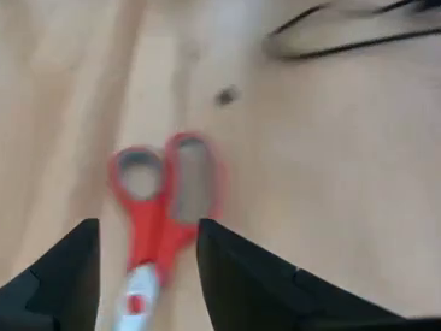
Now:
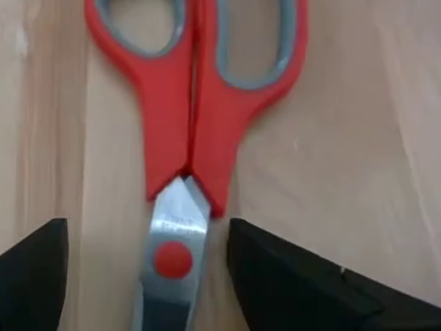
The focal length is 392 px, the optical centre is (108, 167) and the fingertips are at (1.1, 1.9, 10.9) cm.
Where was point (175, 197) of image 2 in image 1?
[140, 273]
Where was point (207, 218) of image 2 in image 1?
[158, 286]
